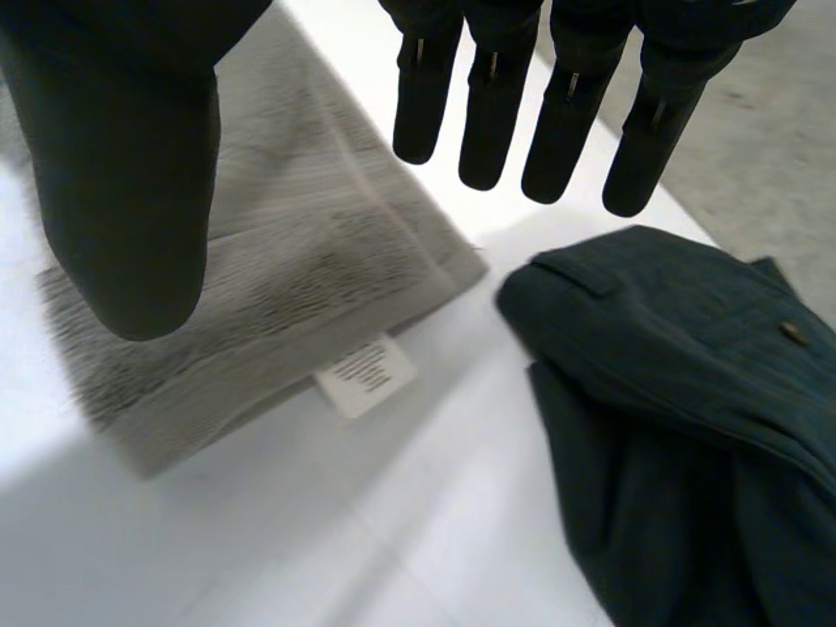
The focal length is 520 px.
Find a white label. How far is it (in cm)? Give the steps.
Pixel: (367, 374)
Edge pixels: (351, 352), (382, 401)
Size in the image = sqrt((382 - 351)**2 + (401 - 352)**2) = 58 px
Actual size ~ 2.6 cm
Depth = focal length * actual size / size in the image = 520 * 2.6 / 58 = 23.3 cm
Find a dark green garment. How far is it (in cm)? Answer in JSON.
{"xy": [666, 393], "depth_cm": 22.0}
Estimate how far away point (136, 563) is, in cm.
16.1
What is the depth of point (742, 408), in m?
0.196
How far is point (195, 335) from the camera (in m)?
0.195
